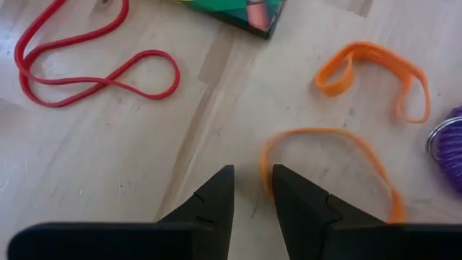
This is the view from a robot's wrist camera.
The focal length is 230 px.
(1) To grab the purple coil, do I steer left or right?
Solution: Right
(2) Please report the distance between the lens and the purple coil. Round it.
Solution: About 11 centimetres
